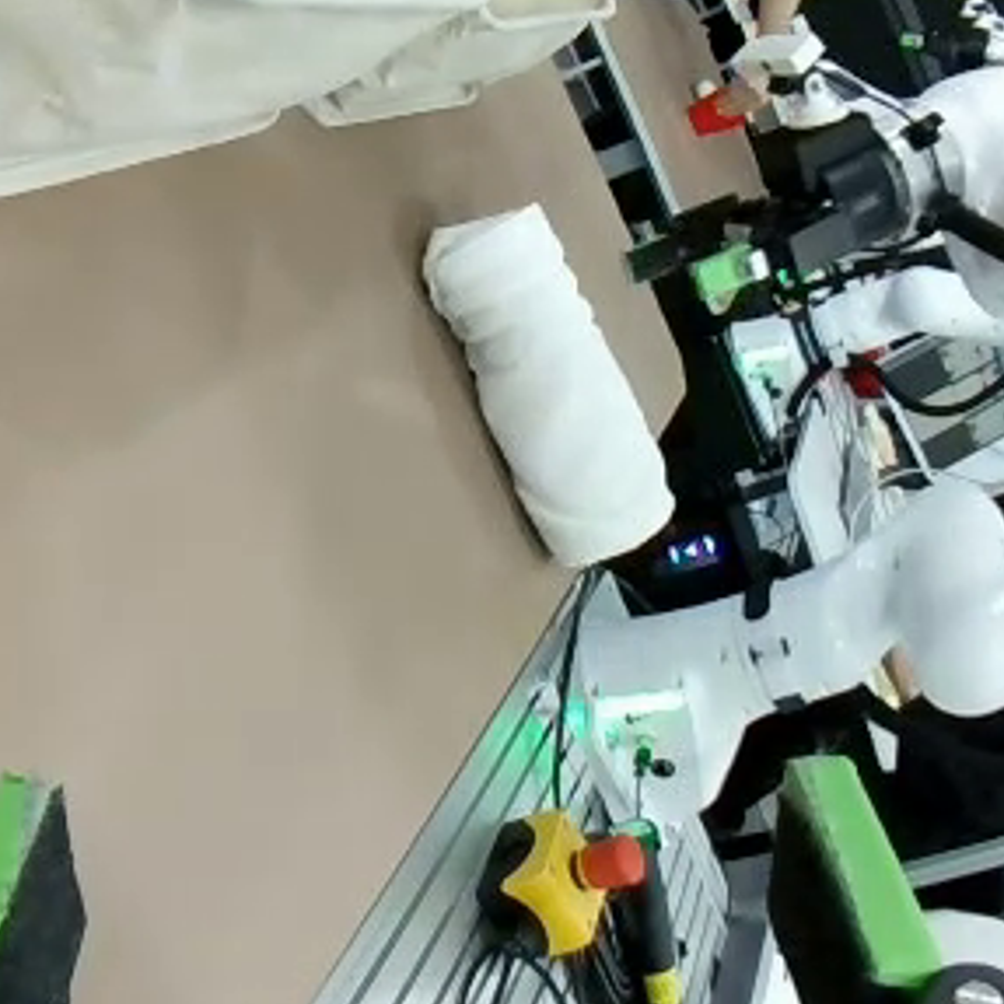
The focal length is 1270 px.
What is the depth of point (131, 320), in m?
0.476
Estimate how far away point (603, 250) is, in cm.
109.4
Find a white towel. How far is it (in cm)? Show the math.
Pixel: (561, 411)
Endpoints: (477, 221), (623, 550)
Span in pixels = sqrt((623 - 477)^2 + (550 - 221)^2) = 360 px
Physical span ≈ 20.7 cm
Distance from the camera = focal length * physical span / span in pixels = 1270 * 20.7 / 360 = 73.0 cm
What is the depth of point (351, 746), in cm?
51.2
